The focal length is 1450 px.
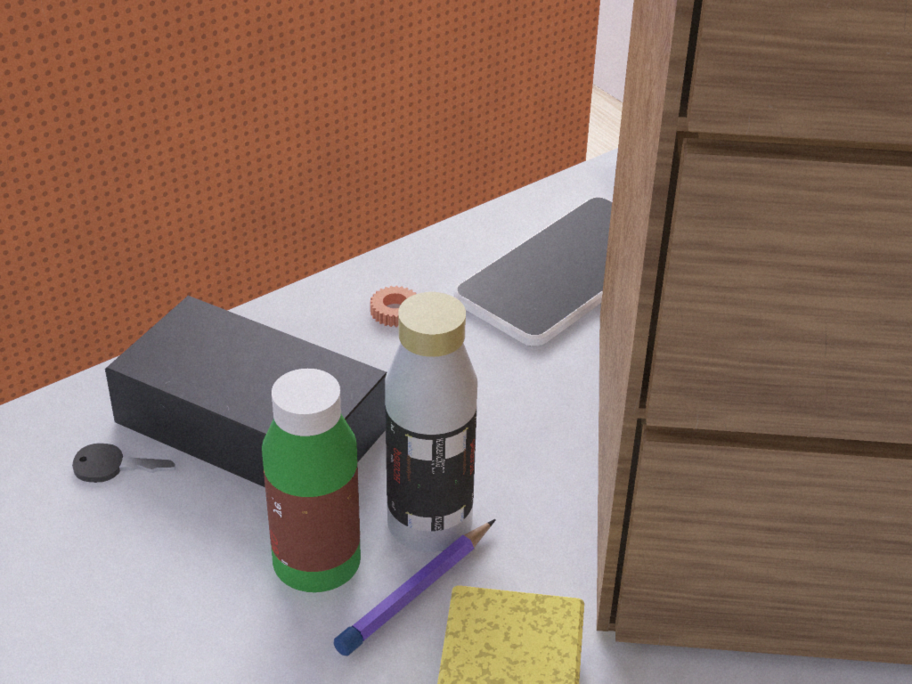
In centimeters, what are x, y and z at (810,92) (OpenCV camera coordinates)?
(11.6, -8.2, 47.3)

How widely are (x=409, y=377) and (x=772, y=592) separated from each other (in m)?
0.185

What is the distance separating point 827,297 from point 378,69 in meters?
0.844

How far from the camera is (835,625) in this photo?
642 millimetres

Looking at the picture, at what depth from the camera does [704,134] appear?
739mm

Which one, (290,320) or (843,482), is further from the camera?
(290,320)

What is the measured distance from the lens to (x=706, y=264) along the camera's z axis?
521mm

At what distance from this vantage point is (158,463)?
0.750m

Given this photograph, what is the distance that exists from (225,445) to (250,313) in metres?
0.133

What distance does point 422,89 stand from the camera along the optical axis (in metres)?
1.360

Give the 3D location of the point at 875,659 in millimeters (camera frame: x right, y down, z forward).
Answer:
(190, 144, 655)

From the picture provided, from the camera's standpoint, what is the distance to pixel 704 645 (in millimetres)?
658

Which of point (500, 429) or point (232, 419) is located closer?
point (232, 419)

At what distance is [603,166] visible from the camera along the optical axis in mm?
978

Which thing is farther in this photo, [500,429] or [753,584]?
[500,429]

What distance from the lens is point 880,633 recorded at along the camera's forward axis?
0.643m

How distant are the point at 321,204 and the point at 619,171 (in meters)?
0.649
